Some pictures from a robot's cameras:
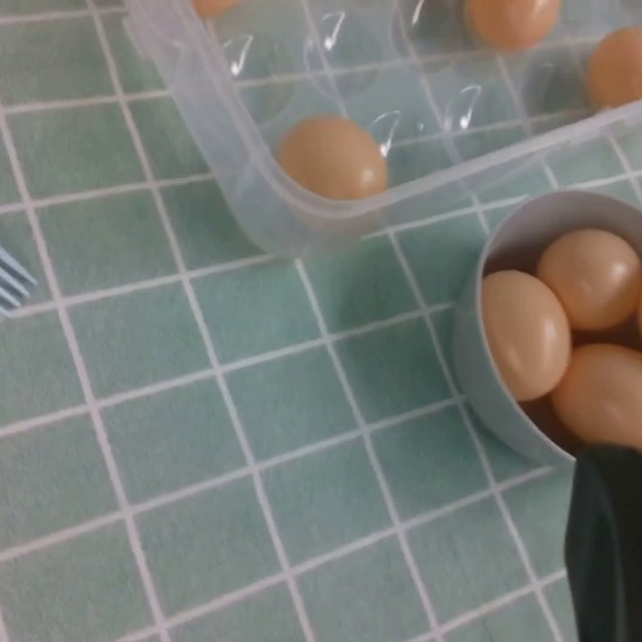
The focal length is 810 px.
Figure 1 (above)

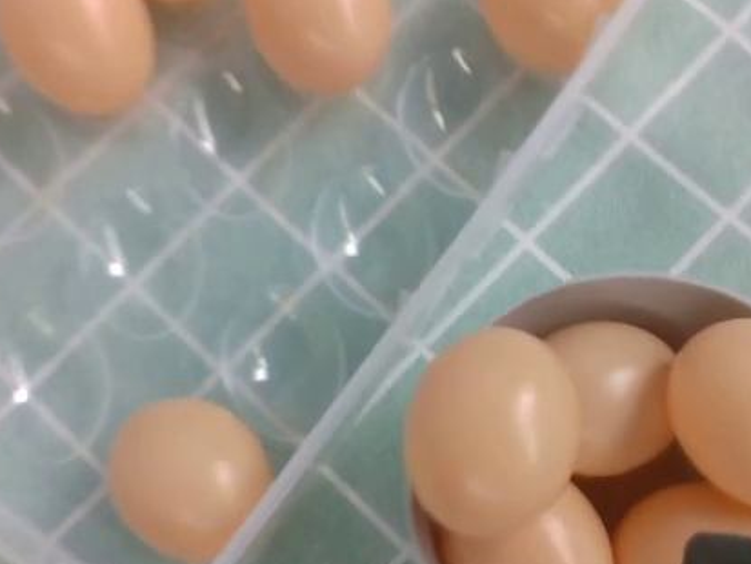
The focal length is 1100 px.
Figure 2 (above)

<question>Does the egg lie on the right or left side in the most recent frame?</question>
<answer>left</answer>
